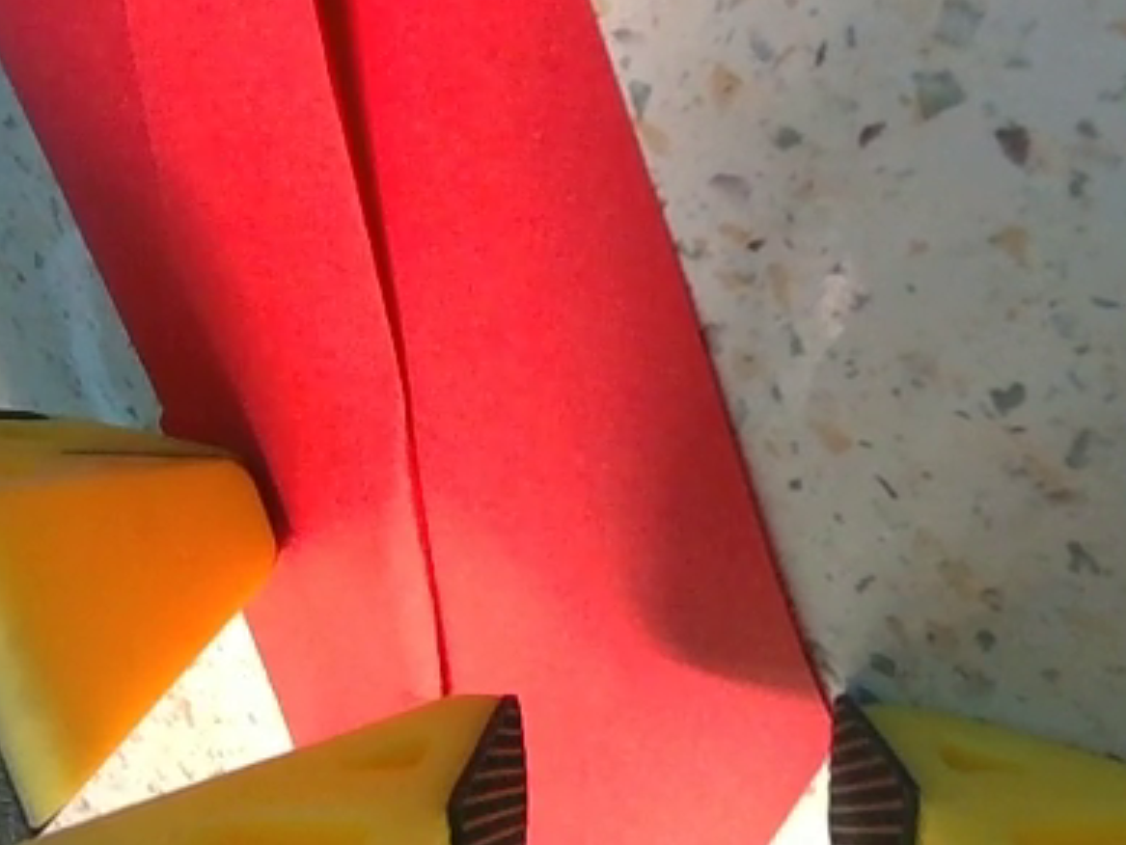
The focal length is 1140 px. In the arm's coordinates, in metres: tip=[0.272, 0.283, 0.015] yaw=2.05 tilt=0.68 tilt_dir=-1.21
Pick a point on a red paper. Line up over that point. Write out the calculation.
Red paper: at (597, 551)
Going straight down, the gripper lands at: (739, 697)
Error right in the image: about -0.016 m
Error up in the image: about 0.009 m
Image right, in the arm's axes = (cos(yaw), sin(yaw)) = (cos(2.05), sin(2.05)) = (-0.461, 0.887)
Image up, in the arm's axes = (-sin(yaw), cos(yaw)) = (-0.887, -0.461)
Move = error right * image right + error up * image up = -0.016 * (-0.461, 0.887) + 0.009 * (-0.887, -0.461) = (-0.001, -0.018) m
Target = tip + move = (0.272, 0.283) + (-0.001, -0.018) = (0.271, 0.265) m
Length of the move = sqrt((-0.001)^2 + (-0.018)^2) = 0.018 m
Already lined up (within 0.02 m)? 0.018 < 0.02, so yes
